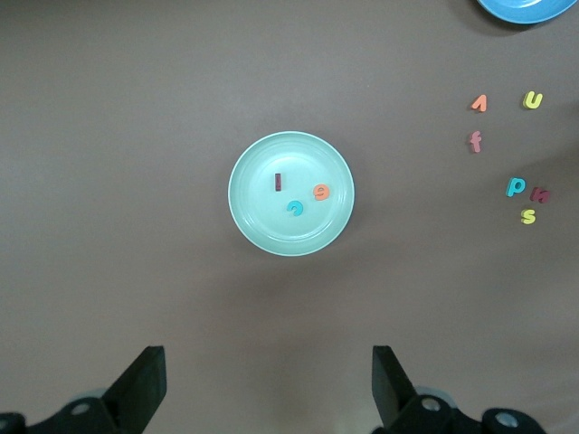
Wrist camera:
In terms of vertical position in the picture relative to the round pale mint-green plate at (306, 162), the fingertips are further down.
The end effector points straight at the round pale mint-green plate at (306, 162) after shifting 0.032 m right and 0.120 m up.
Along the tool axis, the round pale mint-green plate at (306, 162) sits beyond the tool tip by 0.407 m.
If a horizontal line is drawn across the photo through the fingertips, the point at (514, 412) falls below it.
